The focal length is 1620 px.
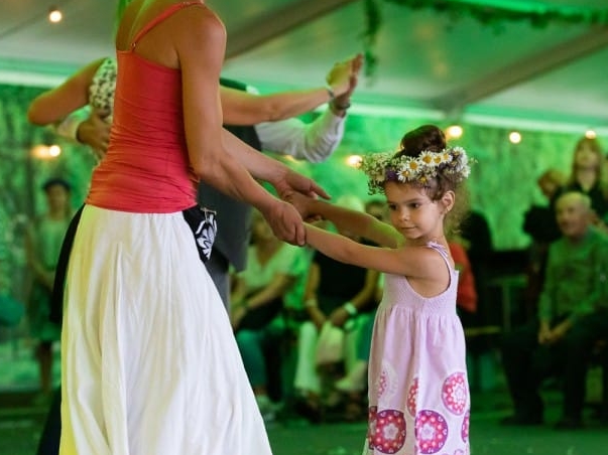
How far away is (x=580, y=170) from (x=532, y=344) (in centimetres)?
147

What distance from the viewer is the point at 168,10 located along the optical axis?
12.7 feet

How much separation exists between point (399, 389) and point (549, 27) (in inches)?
518

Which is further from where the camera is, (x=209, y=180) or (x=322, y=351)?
(x=322, y=351)

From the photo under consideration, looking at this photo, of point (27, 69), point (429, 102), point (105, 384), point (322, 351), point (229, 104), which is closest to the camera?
point (105, 384)

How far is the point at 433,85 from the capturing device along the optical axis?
18142 millimetres

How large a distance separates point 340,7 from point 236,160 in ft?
37.1

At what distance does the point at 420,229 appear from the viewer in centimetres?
416

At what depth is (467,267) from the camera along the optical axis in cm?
1304

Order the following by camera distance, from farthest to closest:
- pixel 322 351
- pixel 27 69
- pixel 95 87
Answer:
pixel 27 69 → pixel 322 351 → pixel 95 87

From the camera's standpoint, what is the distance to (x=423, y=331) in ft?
13.6

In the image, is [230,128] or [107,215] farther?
[230,128]

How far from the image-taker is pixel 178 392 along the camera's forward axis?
3.81 meters

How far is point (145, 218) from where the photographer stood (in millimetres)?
3921

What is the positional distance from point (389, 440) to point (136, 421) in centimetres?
68

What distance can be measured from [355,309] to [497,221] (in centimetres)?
630

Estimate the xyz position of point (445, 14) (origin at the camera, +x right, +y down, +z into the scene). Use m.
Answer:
(1.38, -2.09, 15.94)

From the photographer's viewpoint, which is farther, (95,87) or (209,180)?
(95,87)

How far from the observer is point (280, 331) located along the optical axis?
1372 centimetres

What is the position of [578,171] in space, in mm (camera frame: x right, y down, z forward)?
(2113, -433, 12440)

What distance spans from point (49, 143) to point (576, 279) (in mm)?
6518

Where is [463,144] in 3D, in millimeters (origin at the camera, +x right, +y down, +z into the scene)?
(1836, -960, 18680)

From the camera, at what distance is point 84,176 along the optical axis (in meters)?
16.5
